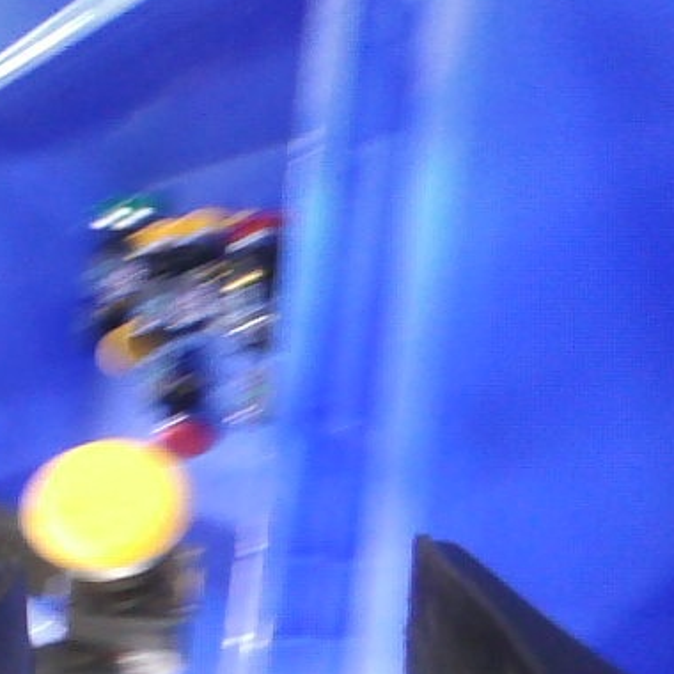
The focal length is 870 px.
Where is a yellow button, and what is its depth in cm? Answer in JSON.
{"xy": [105, 508], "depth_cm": 19.6}
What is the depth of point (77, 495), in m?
0.199
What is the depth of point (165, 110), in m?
0.551
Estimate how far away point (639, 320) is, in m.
0.286
